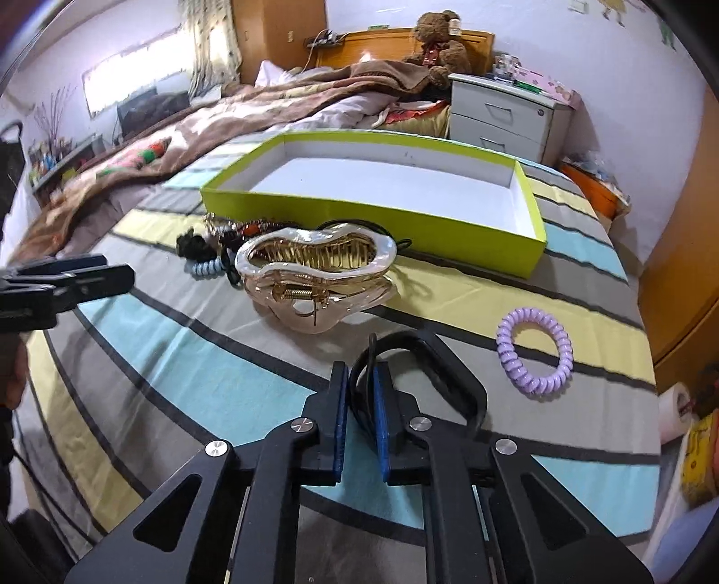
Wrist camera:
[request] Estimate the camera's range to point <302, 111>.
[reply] 28.4 in
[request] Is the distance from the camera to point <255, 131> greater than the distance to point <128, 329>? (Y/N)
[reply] Y
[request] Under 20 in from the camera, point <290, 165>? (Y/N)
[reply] Y
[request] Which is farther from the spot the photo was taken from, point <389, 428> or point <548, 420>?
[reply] Point <548, 420>
